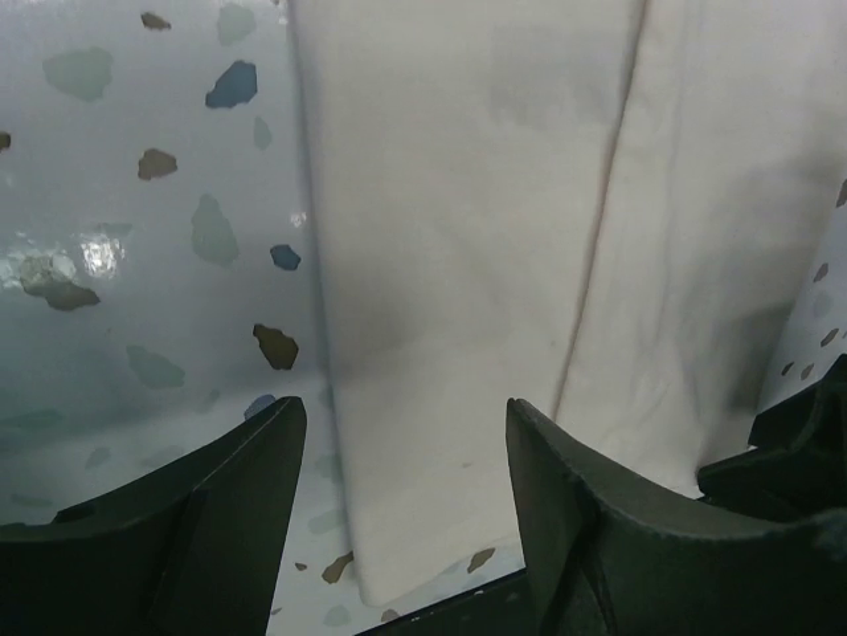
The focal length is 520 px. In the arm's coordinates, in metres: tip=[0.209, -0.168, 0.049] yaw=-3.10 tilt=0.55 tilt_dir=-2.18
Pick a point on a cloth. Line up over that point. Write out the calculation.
Cloth: at (463, 118)
Where the gripper would land: (367, 347)
Error right in the image ≈ 0.034 m
Error up in the image ≈ 0.076 m
Image right, in the arm's axes = (cos(yaw), sin(yaw)) = (cos(-3.10), sin(-3.10)) = (-0.999, -0.042)
Image up, in the arm's axes = (-sin(yaw), cos(yaw)) = (0.042, -0.999)
Move = error right · image right + error up · image up = 0.034 · (-0.999, -0.042) + 0.076 · (0.042, -0.999) = (-0.031, -0.077) m
Goal = tip + move = (0.209, -0.168) + (-0.031, -0.077) = (0.178, -0.245) m
Length of the move = √((-0.031)² + (-0.077)²) = 0.083 m
Lined up before the move (within 0.02 m)? 0.083 ≥ 0.02, so no
